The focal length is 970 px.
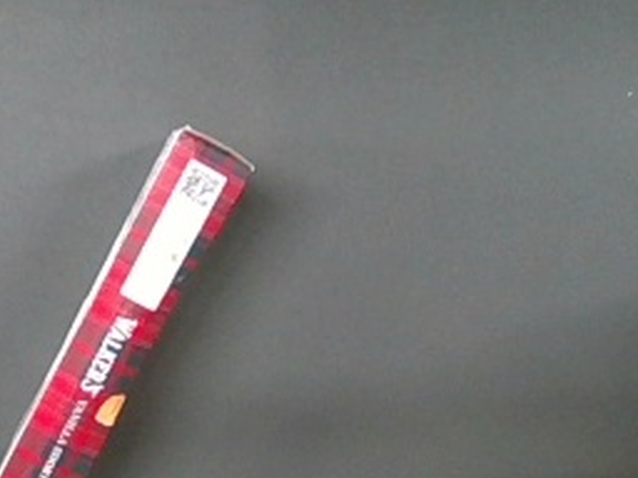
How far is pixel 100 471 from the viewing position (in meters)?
0.539

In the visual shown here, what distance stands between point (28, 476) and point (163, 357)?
0.366ft

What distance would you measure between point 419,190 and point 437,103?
0.048 m

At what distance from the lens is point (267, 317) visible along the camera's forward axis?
21.77 inches

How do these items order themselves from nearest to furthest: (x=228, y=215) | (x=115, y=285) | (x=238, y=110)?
(x=115, y=285), (x=228, y=215), (x=238, y=110)

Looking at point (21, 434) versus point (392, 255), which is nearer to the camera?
point (21, 434)

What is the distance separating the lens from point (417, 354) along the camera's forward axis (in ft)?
1.871

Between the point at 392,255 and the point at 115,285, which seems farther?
the point at 392,255

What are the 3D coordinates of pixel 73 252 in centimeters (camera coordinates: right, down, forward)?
(-13.7, 0.7, 52.9)

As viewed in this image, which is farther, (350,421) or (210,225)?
(350,421)

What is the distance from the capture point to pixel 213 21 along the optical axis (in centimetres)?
54.0

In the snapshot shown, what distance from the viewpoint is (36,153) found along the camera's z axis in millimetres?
524

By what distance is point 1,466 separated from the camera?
1.721 ft

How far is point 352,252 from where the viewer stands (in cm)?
56.1

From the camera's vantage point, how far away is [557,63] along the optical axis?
0.577 m

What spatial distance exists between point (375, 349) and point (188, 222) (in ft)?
0.519

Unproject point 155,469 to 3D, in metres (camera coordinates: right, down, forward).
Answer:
(-0.094, 0.134, 0.545)

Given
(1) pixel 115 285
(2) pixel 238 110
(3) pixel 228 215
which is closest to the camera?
(1) pixel 115 285

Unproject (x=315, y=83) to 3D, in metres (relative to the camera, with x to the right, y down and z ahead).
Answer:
(-0.004, -0.084, 0.552)

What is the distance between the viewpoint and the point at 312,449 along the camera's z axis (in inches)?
22.15

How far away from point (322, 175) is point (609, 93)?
0.543 ft

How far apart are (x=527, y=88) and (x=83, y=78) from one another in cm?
24.5

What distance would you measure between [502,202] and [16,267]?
27.6 cm
